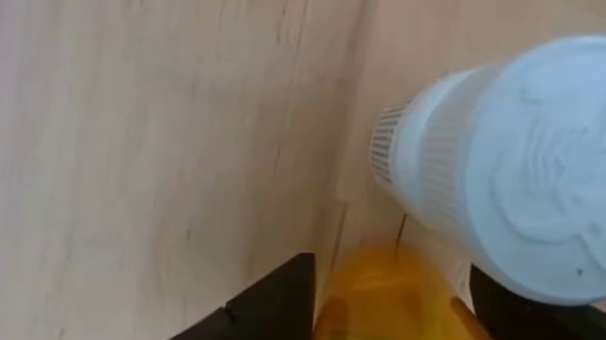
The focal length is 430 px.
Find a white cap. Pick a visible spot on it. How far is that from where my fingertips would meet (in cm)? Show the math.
Where the fingertips would meet: pixel (399, 268), depth ≈ 10.9 cm
White cap: pixel (584, 168), depth ≈ 4.8 cm
Forward = object depth - fingertip depth = 4.8 - 10.9 = -6.1 cm
Right of the fingertips ≈ 1.5 cm
Down from the fingertips ≈ -2.2 cm
Distance = √(forward² + right² + down²) = √((-6.1)² + 1.5² + (-2.2)²) = 6.7 cm
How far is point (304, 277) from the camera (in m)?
0.09
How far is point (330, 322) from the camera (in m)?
0.08
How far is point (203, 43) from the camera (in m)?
0.10
